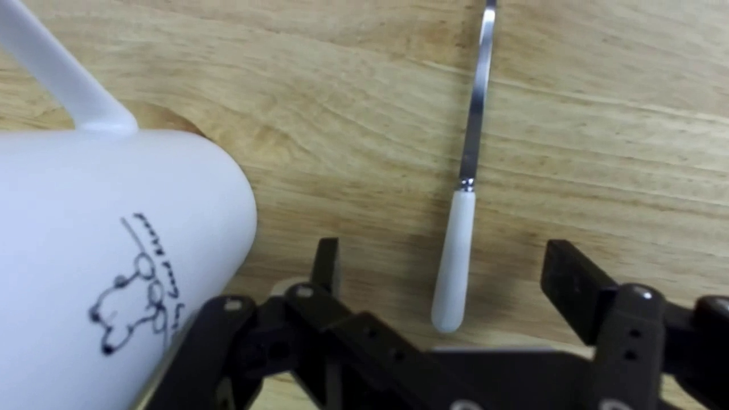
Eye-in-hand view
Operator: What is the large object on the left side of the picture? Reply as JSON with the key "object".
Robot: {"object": "white mug"}
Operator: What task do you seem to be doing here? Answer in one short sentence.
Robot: I seem to be lining up to pick up the utensil by its white handle.
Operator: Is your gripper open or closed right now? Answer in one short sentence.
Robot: My gripper is open, with its two fingers spread wide apart.
Operator: I want to know how far pixel (400, 60) is from the camera. Report lengths in inches. No need to be exact. Say it as you would aloud.
Robot: six inches
Operator: Give me the range from the camera to pixel (450, 198). Report lengths in inches. No need to be exact. Say it as you would aloud.
Robot: seven inches
Operator: Camera distance of pixel (94, 246) (inches)? No need to be exact. Say it as you would aloud.
Robot: three inches
Operator: From where this photo was taken, how far away is the point at (469, 176) (inches)? No need to be exact. Say it as you would aloud.
Robot: six inches
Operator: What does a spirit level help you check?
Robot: Whether a surface is level
